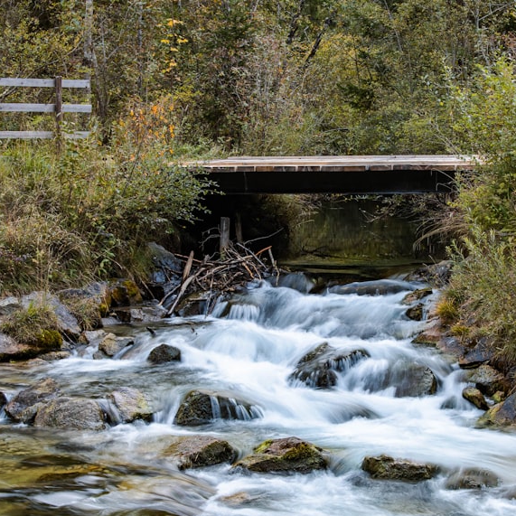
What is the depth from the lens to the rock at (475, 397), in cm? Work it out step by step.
Edges: (463, 389), (489, 408)
Actual size parallel to the image plane ≈ 36.7 cm
Apparent size = √((489 − 463)² + (408 − 389)²) = 32 px
Focal length ≈ 860 px
Depth = focal length × actual size ÷ apparent size = 860 × 36.7 ÷ 32 = 986.3 cm
